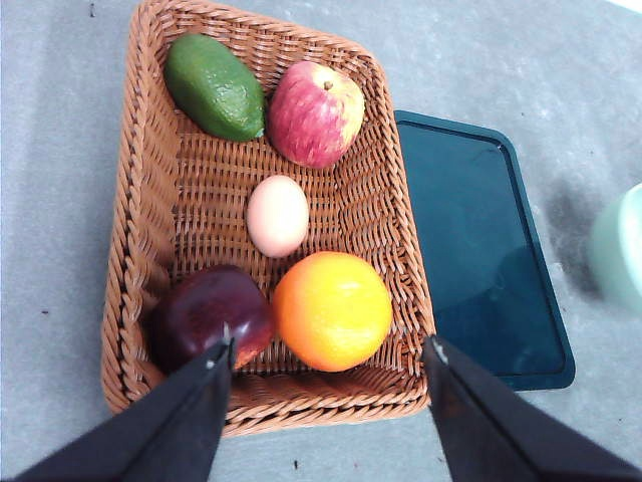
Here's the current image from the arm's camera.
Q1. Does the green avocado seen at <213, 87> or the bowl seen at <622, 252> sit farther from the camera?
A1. The bowl.

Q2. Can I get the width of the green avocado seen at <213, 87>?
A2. 5.5 cm.

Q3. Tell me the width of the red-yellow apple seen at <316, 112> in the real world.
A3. 6.8 cm.

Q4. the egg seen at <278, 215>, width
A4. 4.2 cm.

